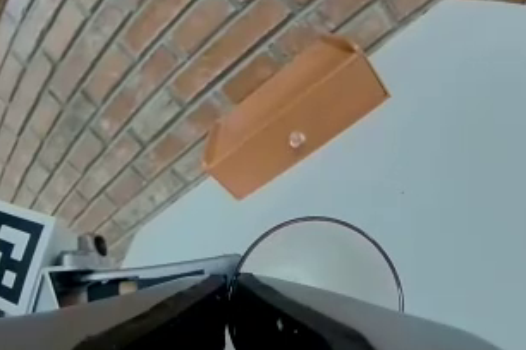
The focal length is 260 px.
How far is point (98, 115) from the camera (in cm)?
47.3
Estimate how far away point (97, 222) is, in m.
0.624
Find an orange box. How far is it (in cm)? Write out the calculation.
Location: (296, 117)
Edge pixels: (207, 172), (367, 59)
Size in pixels = √((367 - 207)² + (172 - 59)²) = 196 px
Actual size ≈ 23.6 cm
Distance = focal length · actual size / size in pixels = 260 · 23.6 / 196 = 31.3 cm
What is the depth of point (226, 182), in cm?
34.9
